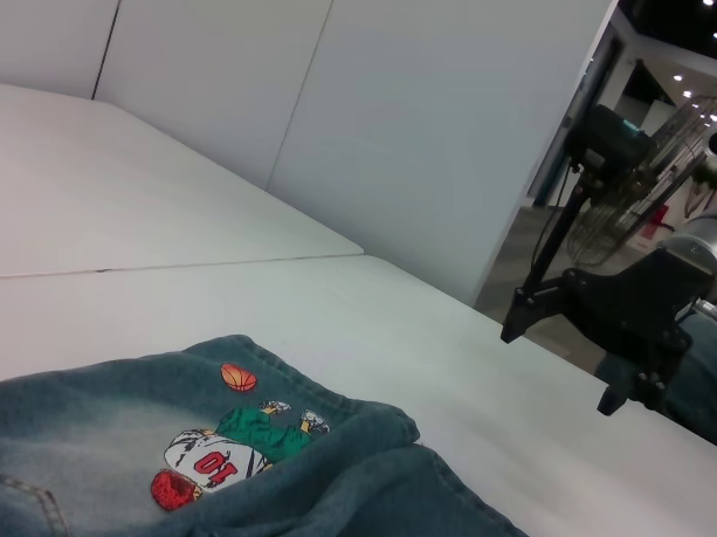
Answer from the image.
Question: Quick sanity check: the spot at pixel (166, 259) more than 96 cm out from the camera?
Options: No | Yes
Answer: No

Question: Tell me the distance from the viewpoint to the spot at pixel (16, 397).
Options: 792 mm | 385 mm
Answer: 385 mm

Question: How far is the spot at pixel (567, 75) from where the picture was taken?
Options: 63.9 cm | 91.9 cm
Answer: 91.9 cm

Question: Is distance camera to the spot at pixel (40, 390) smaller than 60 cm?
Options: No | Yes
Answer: Yes

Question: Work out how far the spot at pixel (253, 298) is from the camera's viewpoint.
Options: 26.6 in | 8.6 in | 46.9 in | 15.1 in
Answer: 26.6 in

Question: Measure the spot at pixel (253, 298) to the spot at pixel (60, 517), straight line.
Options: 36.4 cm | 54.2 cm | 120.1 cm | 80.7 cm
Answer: 36.4 cm

